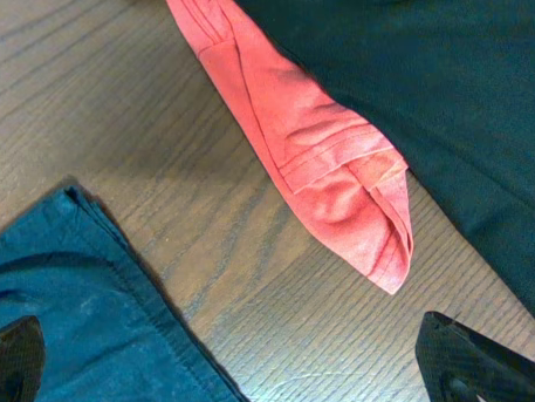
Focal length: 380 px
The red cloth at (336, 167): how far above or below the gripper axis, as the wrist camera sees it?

Jog 3 millimeters up.

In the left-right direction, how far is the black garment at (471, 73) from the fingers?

Just about 146 millimeters right.

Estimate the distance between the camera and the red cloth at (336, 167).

212 millimeters, roughly.

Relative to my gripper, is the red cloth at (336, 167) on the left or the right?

It's right for the red cloth at (336, 167).

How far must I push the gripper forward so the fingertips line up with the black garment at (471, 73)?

169 millimeters from the fingertips.

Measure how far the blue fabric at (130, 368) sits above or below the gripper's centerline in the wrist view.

Moving 111 millimeters down aligns it.

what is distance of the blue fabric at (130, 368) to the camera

The blue fabric at (130, 368) sits about 226 millimeters away.

